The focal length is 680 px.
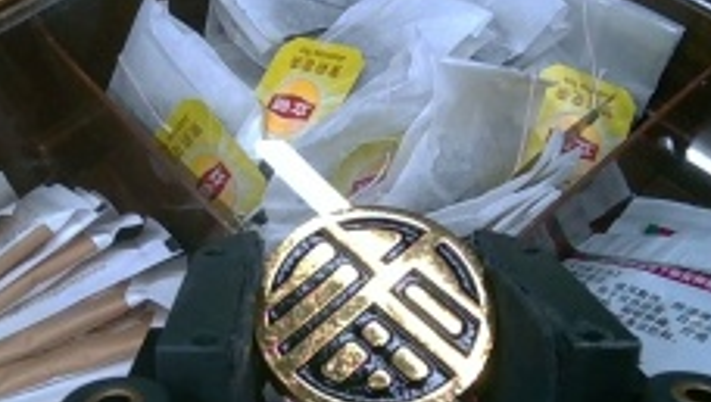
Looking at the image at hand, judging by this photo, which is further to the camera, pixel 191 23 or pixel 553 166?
pixel 191 23

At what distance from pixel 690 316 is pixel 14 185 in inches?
6.56

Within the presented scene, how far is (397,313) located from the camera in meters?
0.09

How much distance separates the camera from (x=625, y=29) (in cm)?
18.1

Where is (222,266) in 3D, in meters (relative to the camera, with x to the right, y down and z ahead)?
(-0.018, 0.009, 0.088)

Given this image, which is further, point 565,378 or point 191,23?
point 191,23

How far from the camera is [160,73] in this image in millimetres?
171

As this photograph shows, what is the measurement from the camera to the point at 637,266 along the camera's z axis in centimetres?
16.2

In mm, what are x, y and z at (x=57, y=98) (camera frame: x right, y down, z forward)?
(-81, -28, 180)

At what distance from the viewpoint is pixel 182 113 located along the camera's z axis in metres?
0.17

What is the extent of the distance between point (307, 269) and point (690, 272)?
0.328 ft

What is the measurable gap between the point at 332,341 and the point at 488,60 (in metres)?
0.11

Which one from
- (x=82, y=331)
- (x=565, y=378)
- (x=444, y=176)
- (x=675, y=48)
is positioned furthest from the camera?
(x=675, y=48)

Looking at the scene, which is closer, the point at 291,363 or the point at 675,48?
the point at 291,363

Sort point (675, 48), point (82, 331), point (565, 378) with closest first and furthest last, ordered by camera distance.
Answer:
point (565, 378), point (82, 331), point (675, 48)

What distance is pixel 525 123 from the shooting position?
0.525ft

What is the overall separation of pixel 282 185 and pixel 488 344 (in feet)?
0.24

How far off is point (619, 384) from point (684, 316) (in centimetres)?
8.2

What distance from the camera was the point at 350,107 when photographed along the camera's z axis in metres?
0.15

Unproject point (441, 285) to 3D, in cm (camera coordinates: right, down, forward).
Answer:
(1.1, 1.1, 8.9)

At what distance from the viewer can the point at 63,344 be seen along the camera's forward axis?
134mm

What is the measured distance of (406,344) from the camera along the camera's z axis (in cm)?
8.4

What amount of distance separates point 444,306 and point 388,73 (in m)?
0.08
